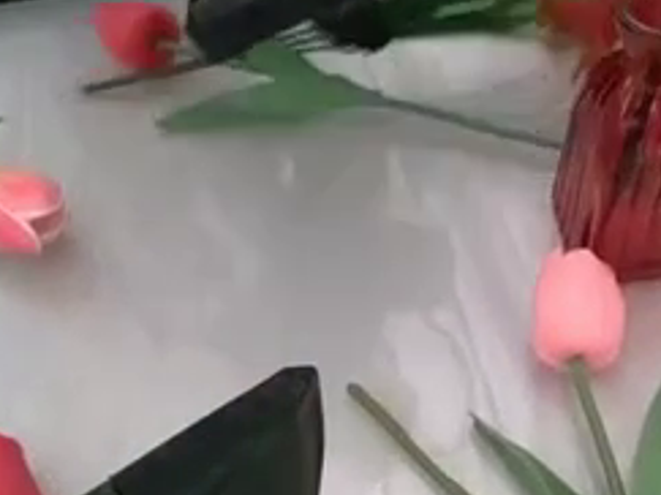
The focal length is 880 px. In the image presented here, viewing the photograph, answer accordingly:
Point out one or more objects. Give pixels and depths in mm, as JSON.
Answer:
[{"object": "pink tulip", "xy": [578, 308], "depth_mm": 300}]

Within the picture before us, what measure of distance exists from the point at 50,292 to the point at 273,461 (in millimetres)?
301

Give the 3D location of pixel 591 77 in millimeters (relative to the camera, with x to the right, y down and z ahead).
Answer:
(96, -63, 314)

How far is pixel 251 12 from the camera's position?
298 millimetres

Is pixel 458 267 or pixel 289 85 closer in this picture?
pixel 458 267

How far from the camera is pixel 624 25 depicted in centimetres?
28.1

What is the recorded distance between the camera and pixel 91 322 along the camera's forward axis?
0.357m

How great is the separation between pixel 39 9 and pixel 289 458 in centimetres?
46.8

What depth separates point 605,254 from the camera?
12.74 inches

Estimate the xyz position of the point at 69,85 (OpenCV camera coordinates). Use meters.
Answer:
(-0.127, -0.080, 0.459)

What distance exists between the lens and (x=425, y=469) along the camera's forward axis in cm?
29.4

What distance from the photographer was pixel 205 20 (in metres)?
0.305

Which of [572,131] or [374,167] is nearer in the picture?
[572,131]

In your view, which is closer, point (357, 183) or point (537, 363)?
point (537, 363)

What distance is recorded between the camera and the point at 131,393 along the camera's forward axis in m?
0.332

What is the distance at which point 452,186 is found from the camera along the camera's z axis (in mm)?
382

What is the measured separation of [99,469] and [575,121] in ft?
0.695

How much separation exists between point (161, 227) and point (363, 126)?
10.2cm
